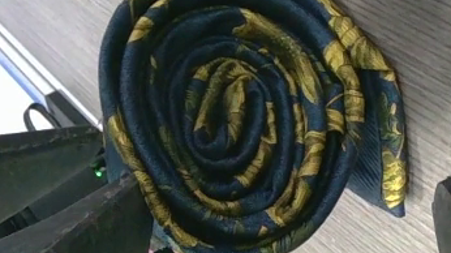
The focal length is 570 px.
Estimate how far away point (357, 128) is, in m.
0.153
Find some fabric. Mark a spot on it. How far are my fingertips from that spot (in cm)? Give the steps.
Where the fingertips would meet: pixel (291, 186), depth ≈ 14.9 cm
Fabric: pixel (250, 97), depth ≈ 15.9 cm
Ahead = object depth − fingertip depth = 15.9 − 14.9 = 1.0 cm
Right of the fingertips ≈ -1.2 cm
Down from the fingertips ≈ -2.4 cm
Total distance = √(ahead² + right² + down²) = √(1.0² + (-1.2)² + (-2.4)²) = 2.9 cm
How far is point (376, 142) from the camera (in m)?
0.167
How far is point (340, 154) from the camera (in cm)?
15.1
